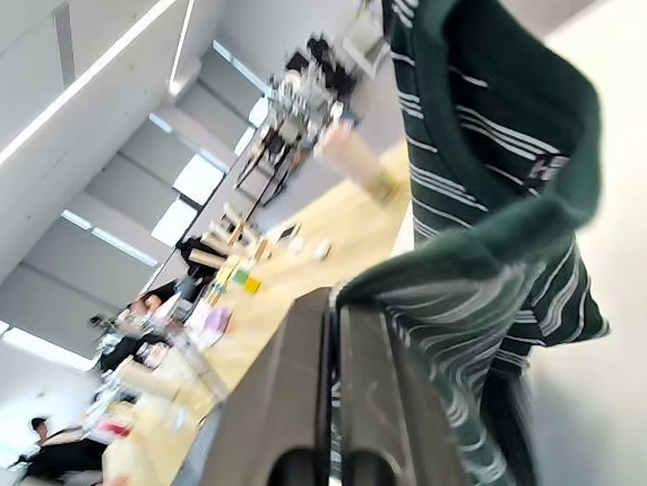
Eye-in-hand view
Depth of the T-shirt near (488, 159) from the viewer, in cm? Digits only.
11.5

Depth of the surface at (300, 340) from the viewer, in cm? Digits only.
6.9

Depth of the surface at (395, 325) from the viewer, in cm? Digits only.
7.2

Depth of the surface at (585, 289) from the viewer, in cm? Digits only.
16.7

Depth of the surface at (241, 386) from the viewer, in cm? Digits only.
6.1

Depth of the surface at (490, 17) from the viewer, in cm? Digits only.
9.4

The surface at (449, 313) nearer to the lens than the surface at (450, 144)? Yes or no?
yes

